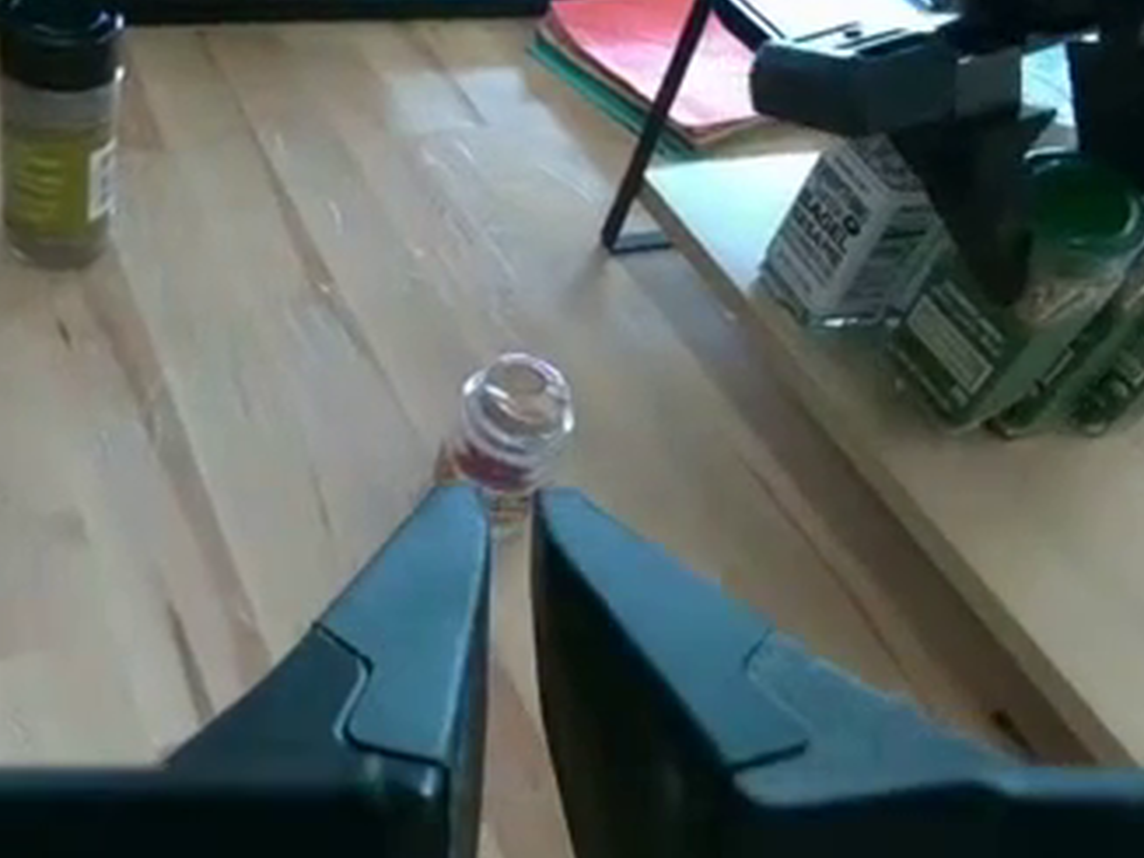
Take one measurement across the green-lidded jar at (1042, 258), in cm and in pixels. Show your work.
True size ≈ 10.1 cm
Endpoints: (924, 399), (1114, 174)
Size in the image = √((1114 - 924)² + (399 - 174)²) = 294 px
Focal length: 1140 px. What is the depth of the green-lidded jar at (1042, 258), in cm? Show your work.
Distance = focal length · true size / size in the image = 1140 · 10.1 / 294 = 39.2 cm
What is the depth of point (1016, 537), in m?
0.412
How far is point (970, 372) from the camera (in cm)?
39.9
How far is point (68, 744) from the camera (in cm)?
32.8
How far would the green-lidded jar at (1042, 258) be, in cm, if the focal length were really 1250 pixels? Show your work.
Distance = focal length · true size / size in the image = 1250 · 10.1 / 294 = 42.9 cm
